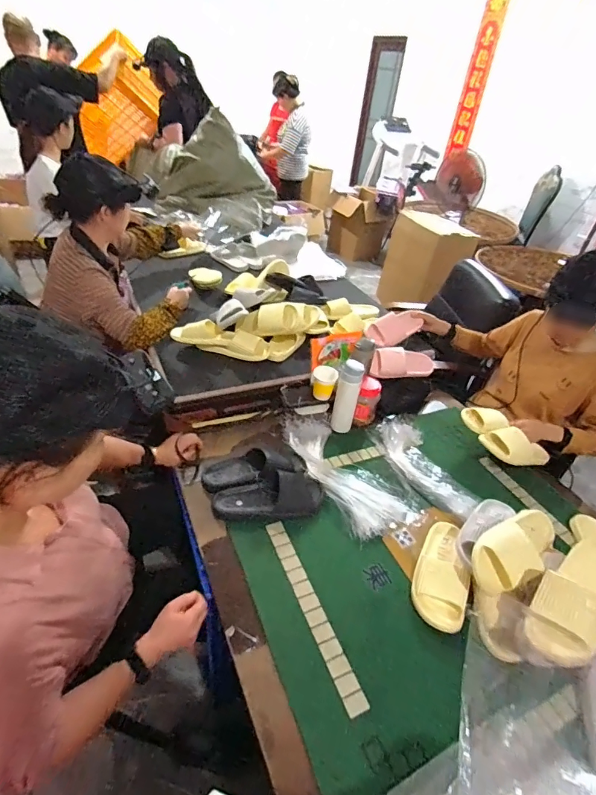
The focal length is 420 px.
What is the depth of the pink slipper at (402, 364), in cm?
139.6
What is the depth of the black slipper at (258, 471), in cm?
107.0
